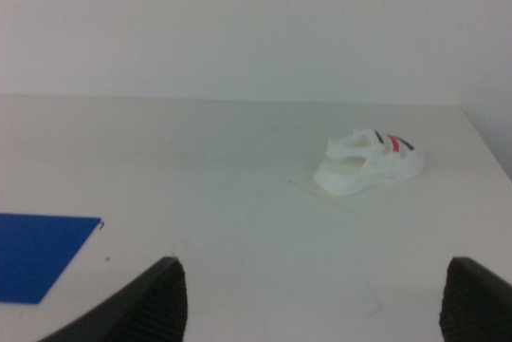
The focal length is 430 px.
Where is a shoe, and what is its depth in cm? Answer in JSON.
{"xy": [369, 162], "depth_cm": 43.2}
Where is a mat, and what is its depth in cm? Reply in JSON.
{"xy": [33, 254], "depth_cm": 35.1}
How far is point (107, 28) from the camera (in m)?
0.60
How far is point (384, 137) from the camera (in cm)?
44.2
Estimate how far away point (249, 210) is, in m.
0.40
